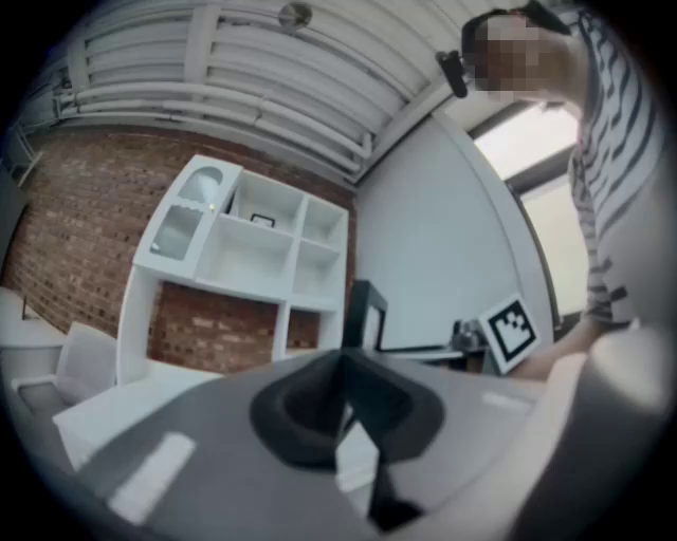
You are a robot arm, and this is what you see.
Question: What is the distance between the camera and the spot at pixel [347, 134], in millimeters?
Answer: 1305

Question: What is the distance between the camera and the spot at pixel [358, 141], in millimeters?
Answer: 1359

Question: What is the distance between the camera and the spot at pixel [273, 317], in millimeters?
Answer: 906

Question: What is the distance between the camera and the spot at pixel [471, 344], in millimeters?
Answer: 140

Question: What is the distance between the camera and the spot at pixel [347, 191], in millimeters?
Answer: 1651

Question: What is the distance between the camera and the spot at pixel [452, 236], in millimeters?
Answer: 739

